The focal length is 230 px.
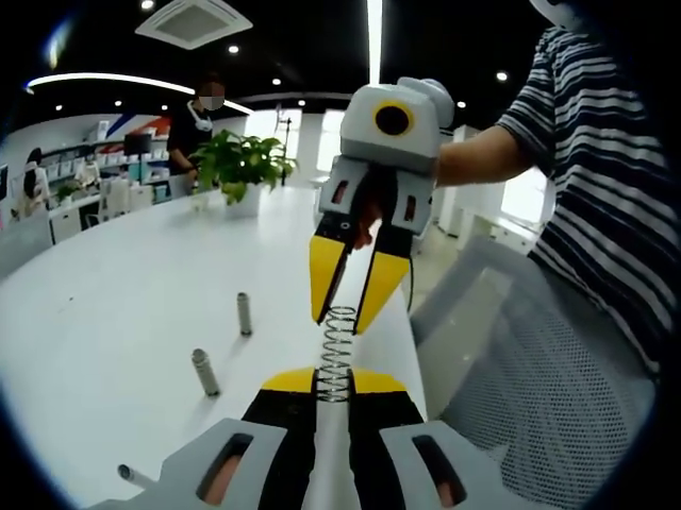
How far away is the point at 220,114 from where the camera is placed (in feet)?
13.679

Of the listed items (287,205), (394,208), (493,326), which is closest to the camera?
(394,208)

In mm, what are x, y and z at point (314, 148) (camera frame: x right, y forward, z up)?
(-514, 4582, 2595)

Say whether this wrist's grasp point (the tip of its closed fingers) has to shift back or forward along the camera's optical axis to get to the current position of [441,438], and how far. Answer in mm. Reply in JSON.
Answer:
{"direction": "back", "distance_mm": 69}

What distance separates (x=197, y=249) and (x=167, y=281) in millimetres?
160

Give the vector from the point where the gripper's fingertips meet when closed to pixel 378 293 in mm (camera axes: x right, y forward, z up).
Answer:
(18, 3, 42)

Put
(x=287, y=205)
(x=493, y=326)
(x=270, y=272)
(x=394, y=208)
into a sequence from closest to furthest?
(x=394, y=208)
(x=493, y=326)
(x=270, y=272)
(x=287, y=205)

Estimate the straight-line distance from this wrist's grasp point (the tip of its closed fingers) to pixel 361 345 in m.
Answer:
0.156

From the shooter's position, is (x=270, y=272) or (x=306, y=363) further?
(x=270, y=272)

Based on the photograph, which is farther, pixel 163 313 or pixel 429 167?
pixel 163 313

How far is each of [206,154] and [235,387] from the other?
76.9cm

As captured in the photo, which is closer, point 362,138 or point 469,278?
point 362,138

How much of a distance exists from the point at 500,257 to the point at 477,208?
429.1 centimetres

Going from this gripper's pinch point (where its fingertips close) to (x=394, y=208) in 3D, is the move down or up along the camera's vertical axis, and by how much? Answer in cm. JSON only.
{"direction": "up", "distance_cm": 9.6}

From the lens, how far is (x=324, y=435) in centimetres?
15.1

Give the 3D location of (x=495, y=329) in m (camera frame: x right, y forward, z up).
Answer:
(0.188, 0.212, -0.079)

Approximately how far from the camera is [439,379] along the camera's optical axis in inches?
9.56

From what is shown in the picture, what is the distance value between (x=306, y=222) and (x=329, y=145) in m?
4.513

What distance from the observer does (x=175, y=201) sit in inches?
40.16

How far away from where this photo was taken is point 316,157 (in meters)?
4.650

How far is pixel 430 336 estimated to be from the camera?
305 mm

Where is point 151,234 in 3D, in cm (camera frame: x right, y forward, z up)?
(-58.3, 52.7, 9.2)

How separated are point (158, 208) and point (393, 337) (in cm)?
118.2

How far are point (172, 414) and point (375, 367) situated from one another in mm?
220

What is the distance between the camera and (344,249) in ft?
0.431

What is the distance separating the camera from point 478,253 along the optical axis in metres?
0.266

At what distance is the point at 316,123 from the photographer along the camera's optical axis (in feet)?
14.442
